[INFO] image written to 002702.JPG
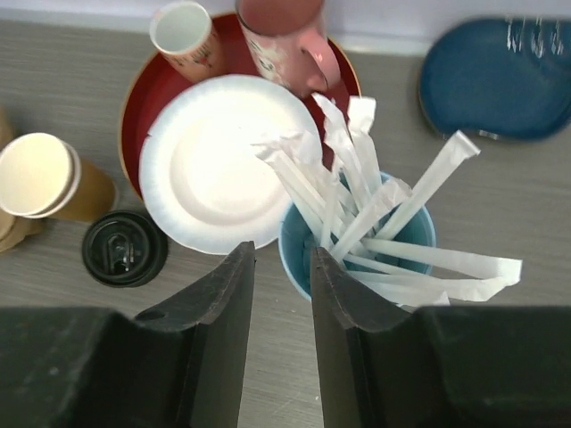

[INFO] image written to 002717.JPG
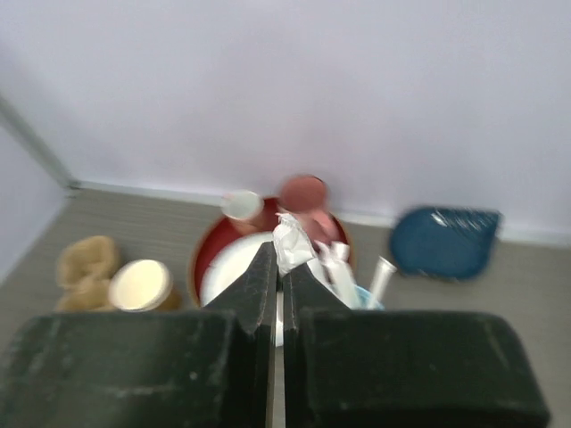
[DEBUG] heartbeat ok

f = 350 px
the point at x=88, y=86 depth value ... 25.5 inches
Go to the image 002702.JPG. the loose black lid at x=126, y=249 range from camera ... 15.2 inches
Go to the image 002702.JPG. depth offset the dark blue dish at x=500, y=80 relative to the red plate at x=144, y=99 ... -2.8 inches
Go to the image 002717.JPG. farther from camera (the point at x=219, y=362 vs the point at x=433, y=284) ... The point at x=433, y=284
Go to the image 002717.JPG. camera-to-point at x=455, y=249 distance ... 23.7 inches
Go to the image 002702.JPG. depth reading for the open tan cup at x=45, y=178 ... 13.7 inches
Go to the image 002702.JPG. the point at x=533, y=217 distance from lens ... 14.5 inches
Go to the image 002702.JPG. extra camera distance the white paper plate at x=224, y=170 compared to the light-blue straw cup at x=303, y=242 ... 5.4 inches
